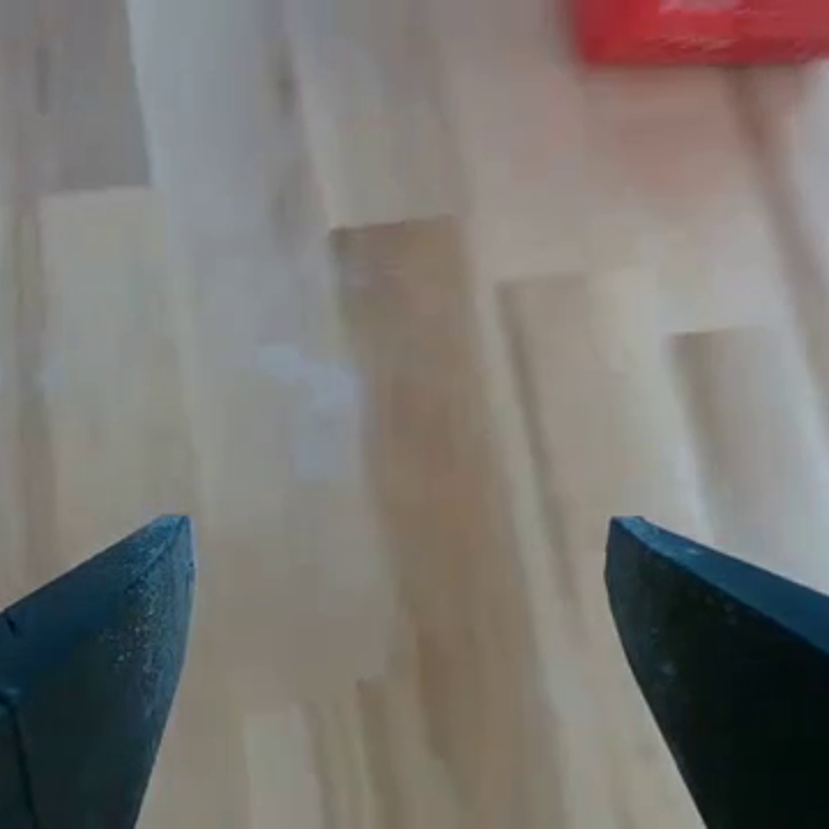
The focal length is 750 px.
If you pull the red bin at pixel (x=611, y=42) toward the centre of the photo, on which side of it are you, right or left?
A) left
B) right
A) left
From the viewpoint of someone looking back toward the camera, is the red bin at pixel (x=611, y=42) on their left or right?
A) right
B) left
B) left
